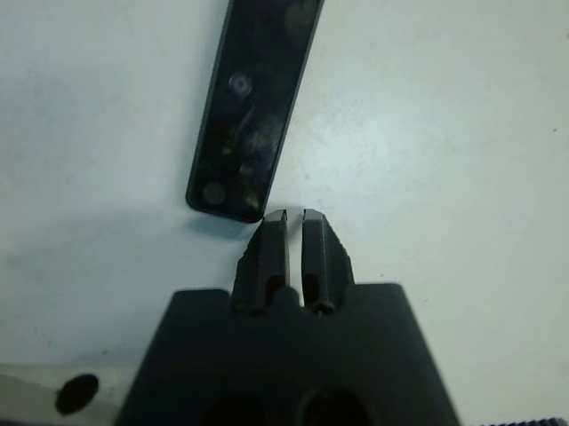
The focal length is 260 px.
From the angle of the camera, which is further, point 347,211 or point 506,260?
point 506,260

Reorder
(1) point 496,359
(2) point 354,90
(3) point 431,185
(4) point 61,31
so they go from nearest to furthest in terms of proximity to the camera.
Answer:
1. (4) point 61,31
2. (2) point 354,90
3. (3) point 431,185
4. (1) point 496,359

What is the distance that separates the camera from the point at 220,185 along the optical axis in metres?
0.100

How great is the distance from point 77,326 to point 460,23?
0.210m

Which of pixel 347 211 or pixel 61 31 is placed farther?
pixel 347 211

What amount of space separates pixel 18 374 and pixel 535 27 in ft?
0.949

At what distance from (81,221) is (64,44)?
5.9cm

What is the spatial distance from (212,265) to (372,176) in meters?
0.084

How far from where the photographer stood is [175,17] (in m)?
0.088

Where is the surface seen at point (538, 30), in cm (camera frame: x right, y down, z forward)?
(12.3, -9.9, 12.5)

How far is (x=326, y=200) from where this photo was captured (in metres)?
0.121

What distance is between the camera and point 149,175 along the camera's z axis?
0.100 meters

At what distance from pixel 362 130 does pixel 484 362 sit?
190 mm

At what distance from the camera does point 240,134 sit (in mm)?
97

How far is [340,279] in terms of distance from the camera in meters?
0.076

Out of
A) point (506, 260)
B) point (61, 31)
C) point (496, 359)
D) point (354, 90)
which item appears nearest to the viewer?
point (61, 31)

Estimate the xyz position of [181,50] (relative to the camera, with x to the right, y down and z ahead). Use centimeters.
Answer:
(-3.9, -6.2, 9.1)

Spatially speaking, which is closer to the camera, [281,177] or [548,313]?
[281,177]

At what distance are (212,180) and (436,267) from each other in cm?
12.9

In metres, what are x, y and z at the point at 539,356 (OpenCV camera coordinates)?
(0.196, 0.103, 0.205)

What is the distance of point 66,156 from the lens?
91 millimetres

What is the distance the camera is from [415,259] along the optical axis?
0.473ft

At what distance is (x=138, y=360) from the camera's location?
119 millimetres
